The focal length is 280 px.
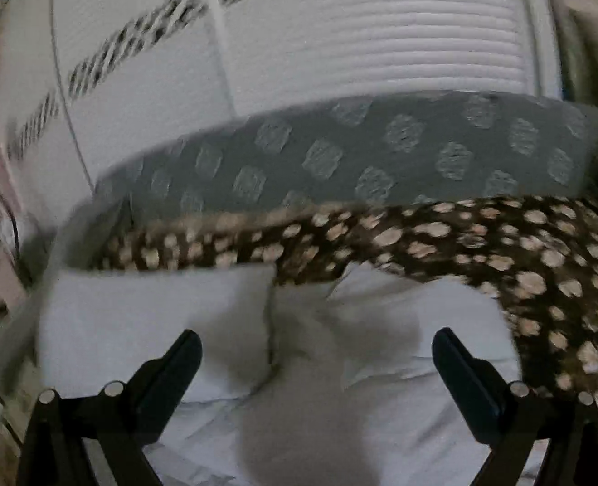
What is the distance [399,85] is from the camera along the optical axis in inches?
26.76

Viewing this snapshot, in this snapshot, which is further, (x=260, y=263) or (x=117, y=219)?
(x=117, y=219)

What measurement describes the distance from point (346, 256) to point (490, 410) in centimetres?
40.8

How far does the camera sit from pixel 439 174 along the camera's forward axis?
51.6 cm

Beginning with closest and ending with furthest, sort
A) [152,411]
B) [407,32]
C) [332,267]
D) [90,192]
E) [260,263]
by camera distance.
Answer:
[152,411]
[332,267]
[260,263]
[407,32]
[90,192]

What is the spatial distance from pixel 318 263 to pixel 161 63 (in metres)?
0.95

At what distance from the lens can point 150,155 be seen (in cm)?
71.3

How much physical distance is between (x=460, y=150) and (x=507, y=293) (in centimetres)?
32.9

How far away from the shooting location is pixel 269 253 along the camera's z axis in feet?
1.71

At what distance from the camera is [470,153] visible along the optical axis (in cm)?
48.0

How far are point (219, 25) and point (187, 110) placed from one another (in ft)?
1.09

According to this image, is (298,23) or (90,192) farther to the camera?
(90,192)

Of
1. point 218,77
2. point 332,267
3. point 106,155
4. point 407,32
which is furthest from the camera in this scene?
point 106,155

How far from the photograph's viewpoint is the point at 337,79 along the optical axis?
712mm

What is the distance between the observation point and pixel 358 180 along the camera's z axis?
573 millimetres

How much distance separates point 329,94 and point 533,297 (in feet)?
2.40

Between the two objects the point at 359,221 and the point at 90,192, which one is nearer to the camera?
the point at 359,221

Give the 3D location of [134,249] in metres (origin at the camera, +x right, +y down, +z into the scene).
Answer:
(-0.421, 0.014, 0.623)

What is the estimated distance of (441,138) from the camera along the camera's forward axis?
495mm

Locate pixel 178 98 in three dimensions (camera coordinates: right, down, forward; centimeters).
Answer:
(-44.7, -53.0, 85.5)

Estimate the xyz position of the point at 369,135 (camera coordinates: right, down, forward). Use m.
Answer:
(0.145, -0.228, 0.543)

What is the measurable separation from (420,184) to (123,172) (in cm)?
86.5

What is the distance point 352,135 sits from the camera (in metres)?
0.55
